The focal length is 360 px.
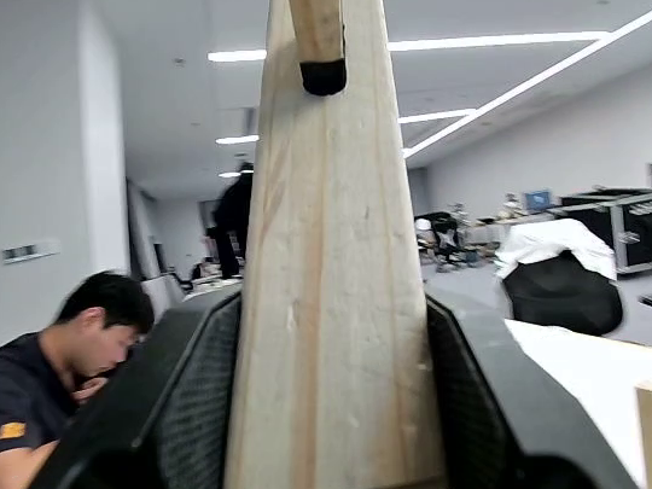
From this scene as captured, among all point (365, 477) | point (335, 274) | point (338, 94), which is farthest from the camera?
point (338, 94)

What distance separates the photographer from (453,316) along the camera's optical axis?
67 millimetres

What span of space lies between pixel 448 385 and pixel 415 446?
0.012m

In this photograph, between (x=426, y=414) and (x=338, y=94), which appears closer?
(x=426, y=414)

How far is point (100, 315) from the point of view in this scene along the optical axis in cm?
91.6

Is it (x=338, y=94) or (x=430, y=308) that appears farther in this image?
(x=338, y=94)

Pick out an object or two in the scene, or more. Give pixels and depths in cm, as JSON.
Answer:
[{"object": "black-tipped crossbar", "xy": [315, 16], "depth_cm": 9.3}]

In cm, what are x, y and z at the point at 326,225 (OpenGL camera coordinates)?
(0.0, 0.5, -8.8)

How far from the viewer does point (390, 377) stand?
0.228 feet

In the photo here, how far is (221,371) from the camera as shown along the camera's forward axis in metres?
0.070

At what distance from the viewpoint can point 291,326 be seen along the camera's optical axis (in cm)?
7.5

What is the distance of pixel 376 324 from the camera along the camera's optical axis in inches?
2.96

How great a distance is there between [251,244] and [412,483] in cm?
5.9

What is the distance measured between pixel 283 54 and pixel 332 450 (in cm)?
10.9

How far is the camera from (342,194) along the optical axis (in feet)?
0.304

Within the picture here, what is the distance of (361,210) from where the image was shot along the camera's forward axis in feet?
0.296

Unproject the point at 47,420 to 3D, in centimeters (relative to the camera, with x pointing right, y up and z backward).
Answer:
(-61.6, -39.0, -78.7)

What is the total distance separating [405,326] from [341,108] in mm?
65
